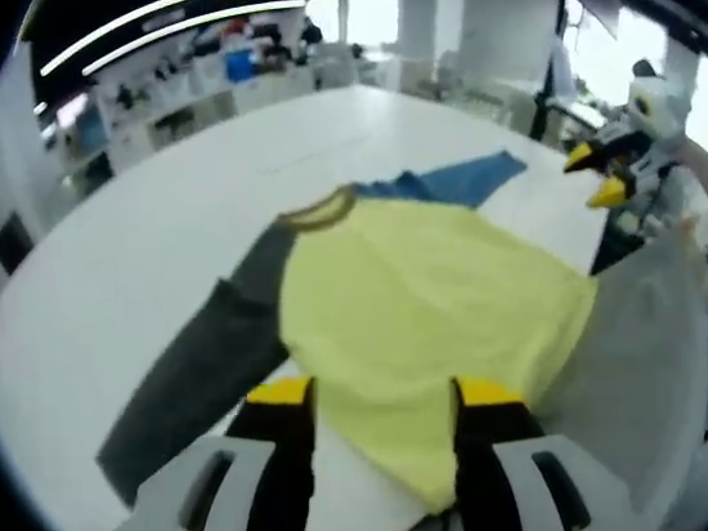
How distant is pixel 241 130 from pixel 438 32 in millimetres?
4009

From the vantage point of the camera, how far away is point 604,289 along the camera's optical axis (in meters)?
0.269

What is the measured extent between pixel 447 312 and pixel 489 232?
16.6 centimetres

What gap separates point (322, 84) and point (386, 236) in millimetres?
2568

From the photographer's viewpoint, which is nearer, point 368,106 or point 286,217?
point 286,217

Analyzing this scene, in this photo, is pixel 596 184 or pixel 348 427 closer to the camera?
pixel 348 427

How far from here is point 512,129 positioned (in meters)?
1.916

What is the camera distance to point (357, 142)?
62.0 cm

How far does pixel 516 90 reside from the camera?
5.324 feet

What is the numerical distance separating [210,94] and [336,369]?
2483 millimetres

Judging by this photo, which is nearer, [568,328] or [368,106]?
[568,328]

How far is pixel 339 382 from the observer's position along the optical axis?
0.800ft

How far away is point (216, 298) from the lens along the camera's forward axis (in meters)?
0.317

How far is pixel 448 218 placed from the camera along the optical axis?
39.7 cm

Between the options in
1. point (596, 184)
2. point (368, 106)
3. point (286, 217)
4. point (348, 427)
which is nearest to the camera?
point (348, 427)

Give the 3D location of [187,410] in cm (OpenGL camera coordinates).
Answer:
(-18.0, -15.0, -21.9)

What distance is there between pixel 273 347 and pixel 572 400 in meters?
0.333

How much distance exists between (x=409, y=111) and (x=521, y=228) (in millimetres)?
628

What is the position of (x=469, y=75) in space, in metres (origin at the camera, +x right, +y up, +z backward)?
(1.744, 3.027, -3.289)

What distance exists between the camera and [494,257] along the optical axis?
34.1 cm

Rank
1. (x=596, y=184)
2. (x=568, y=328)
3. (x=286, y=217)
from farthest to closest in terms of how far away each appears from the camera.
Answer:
(x=596, y=184)
(x=286, y=217)
(x=568, y=328)

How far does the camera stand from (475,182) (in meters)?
0.476

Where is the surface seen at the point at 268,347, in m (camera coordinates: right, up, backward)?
(-0.092, -0.086, -0.274)
